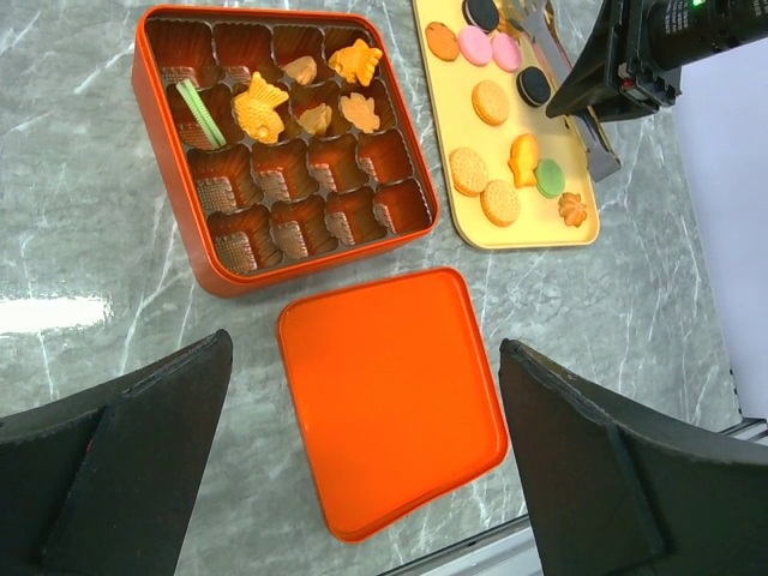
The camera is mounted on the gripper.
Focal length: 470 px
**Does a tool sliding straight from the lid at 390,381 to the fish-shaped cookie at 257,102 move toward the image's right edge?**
no

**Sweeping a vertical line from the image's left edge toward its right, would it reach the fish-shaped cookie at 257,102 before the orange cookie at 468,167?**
yes

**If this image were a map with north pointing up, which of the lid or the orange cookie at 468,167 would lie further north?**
the orange cookie

